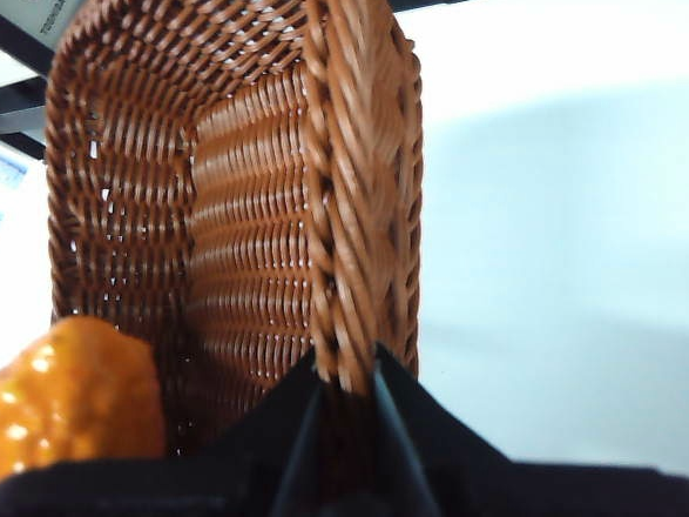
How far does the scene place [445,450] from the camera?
82 millimetres

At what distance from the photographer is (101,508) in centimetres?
5.3

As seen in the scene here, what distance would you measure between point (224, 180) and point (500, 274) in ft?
0.61

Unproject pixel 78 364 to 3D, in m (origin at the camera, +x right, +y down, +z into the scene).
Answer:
(-0.095, 0.038, 0.190)

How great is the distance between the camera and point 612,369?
28.3 centimetres

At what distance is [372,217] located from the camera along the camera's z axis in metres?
0.11

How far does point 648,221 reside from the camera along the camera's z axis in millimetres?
302

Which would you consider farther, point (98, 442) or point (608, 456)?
point (608, 456)

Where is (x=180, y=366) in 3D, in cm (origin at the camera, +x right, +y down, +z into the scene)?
(-8.0, 5.3, 26.0)

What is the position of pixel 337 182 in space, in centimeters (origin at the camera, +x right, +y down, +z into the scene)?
(-0.2, -1.6, 11.3)

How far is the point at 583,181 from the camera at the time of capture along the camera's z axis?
333 mm

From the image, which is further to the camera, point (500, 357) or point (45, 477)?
point (500, 357)

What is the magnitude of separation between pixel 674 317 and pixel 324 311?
0.790 feet

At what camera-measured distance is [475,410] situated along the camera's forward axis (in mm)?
315

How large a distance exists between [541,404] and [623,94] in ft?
0.67

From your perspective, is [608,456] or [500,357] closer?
[608,456]

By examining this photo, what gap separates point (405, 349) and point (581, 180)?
0.791 ft

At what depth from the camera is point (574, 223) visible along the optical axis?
1.065 ft

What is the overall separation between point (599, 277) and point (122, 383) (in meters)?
0.25

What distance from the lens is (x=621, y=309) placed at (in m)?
0.29

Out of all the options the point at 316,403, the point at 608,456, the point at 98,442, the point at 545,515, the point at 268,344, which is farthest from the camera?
the point at 608,456

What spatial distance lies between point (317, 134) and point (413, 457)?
7.0cm

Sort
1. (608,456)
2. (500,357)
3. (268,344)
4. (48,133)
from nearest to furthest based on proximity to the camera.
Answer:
(268,344)
(48,133)
(608,456)
(500,357)
